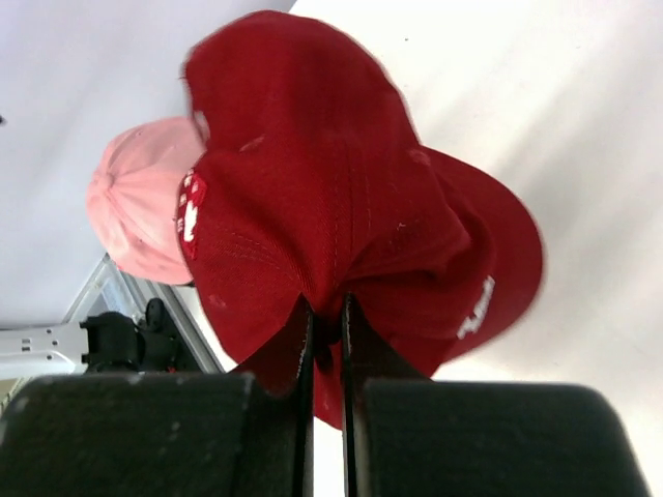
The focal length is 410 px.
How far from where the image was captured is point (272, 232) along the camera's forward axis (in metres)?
0.14

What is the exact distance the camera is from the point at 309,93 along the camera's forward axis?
160 millimetres

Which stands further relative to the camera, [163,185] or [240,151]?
[163,185]

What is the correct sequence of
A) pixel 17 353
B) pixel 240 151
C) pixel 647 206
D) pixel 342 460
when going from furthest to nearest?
pixel 17 353
pixel 647 206
pixel 240 151
pixel 342 460

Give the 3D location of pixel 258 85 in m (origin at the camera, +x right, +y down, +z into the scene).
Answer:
(-0.030, -0.068, 0.171)

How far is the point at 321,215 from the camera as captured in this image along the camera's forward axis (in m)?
0.14

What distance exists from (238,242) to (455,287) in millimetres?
88

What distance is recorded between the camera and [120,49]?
24.95 inches

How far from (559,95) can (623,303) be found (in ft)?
0.78

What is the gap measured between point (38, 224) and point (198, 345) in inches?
14.67

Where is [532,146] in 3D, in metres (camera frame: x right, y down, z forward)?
(0.227, -0.113, 0.452)

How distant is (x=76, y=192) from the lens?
2.371ft

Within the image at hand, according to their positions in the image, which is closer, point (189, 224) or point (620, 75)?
point (189, 224)

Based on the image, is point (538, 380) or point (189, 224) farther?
point (538, 380)

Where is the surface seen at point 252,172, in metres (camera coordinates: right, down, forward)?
(-0.030, -0.028, 0.155)

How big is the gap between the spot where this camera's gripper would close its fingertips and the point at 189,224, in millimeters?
65

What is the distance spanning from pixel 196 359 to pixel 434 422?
0.65 m

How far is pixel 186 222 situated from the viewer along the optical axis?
169 mm

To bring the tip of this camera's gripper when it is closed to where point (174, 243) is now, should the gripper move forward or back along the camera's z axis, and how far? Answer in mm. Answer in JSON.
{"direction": "forward", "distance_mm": 251}

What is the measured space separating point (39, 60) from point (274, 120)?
2.022 feet

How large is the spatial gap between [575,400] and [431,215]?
0.12 metres

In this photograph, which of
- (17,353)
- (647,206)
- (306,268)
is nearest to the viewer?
(306,268)

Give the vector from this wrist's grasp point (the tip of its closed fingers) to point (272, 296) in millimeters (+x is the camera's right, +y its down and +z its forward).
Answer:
(-21, 2, 7)

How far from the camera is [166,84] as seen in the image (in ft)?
2.33

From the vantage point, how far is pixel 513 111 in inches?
18.64

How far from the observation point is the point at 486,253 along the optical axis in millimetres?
176

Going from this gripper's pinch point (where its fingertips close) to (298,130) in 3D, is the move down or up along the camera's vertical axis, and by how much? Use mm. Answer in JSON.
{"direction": "up", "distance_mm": 61}
